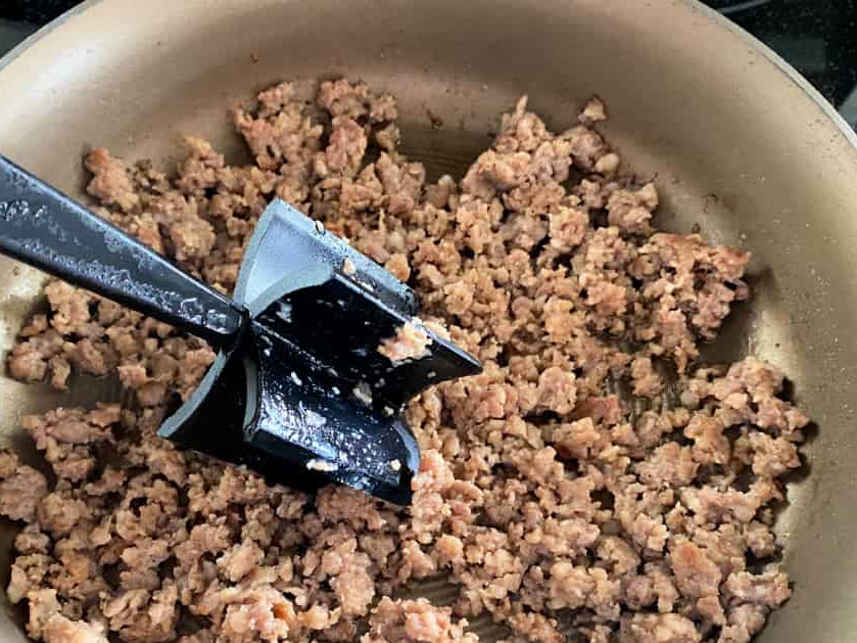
### What's the depth to the black plastic meat chopper head @ (317, 366) (inches)? Tell me briefly.
13.5 in.

### What depth would a depth sensor at the camera report for the browned ground meat (inches)? Tell me briefly.
Estimated at 14.7 in.

### Please determine how far apart the browned ground meat @ (502, 478) and point (324, 353) are. I need it in inches. Tell me briefly.
2.7 in or so.

### What's the as-the-crow-flies distance from point (755, 117) to the black plastic meat chopper head @ (317, 366) (inches)? Tell me briefly.
Around 5.6 in, point to point.

